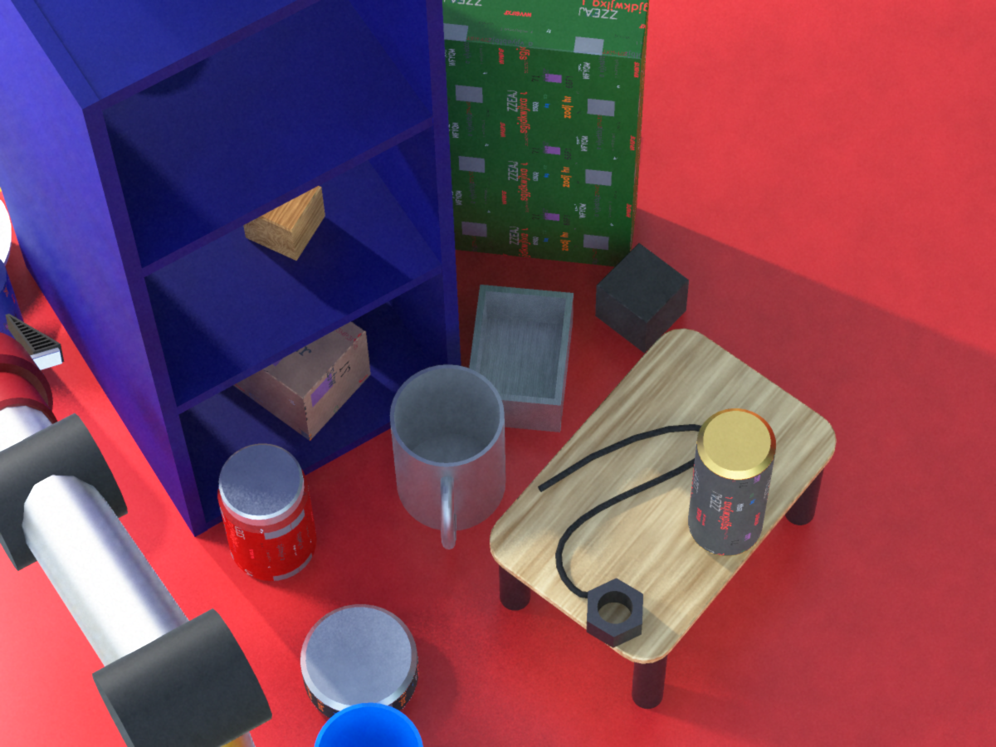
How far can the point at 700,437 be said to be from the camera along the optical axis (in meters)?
1.87

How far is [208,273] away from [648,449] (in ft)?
1.11

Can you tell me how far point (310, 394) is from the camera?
6.823 ft

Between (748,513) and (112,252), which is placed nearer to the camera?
(112,252)

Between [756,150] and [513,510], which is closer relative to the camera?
[513,510]

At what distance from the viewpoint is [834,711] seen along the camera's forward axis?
80.30 inches

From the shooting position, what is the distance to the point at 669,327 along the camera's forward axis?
2187 millimetres

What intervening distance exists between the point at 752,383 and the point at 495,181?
0.842 ft

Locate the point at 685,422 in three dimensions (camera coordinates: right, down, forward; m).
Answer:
(0.135, 0.036, 2.023)

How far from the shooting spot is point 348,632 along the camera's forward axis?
6.679 feet

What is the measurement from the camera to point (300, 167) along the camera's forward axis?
179.6 cm

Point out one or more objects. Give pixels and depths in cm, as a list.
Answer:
- mug (449, 432): 214.3 cm
- nut (619, 596): 194.8 cm

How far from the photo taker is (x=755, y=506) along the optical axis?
6.260ft

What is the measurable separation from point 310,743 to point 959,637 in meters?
0.48

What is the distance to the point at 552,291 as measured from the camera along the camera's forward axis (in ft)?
7.07

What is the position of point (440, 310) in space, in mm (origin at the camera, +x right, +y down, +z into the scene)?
(-42, -47, 2053)

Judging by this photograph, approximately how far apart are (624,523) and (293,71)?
40.9cm

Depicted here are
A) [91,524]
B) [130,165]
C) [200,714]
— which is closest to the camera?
[200,714]
